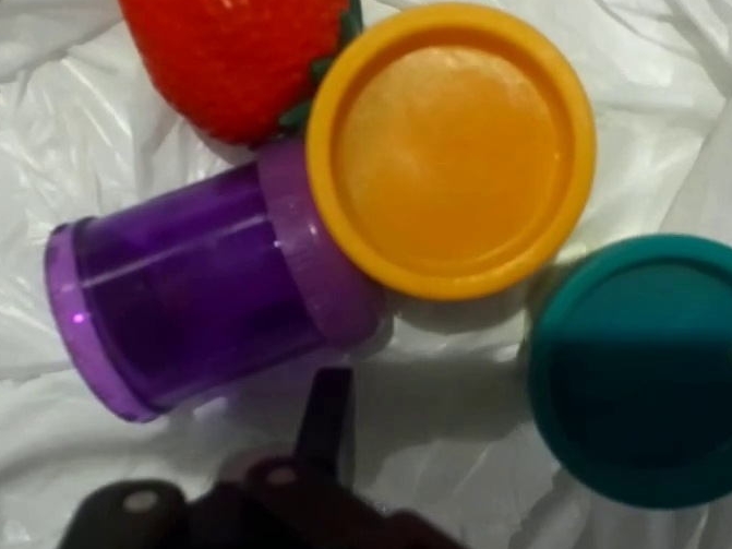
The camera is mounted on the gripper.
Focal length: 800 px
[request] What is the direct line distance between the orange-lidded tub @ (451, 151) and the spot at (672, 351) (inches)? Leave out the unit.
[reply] 2.2
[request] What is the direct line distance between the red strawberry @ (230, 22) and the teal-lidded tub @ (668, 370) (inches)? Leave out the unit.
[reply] 4.2
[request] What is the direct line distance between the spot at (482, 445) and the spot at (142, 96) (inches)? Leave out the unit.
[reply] 4.6
